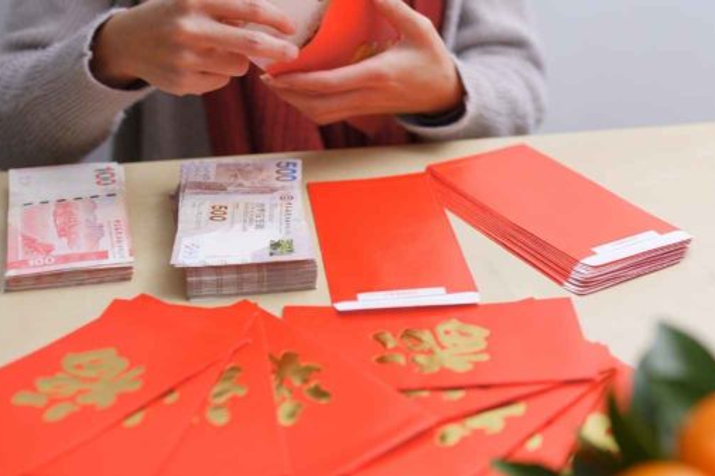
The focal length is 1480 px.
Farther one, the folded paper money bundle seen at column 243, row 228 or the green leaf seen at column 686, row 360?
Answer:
The folded paper money bundle.
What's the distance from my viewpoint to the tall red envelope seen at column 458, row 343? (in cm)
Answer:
78.0 centimeters.
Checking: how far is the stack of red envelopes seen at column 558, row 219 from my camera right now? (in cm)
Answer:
89.6 centimeters.
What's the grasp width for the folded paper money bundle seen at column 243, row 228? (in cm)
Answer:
8.3 centimeters.
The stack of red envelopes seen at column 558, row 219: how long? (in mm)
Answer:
158 millimeters.
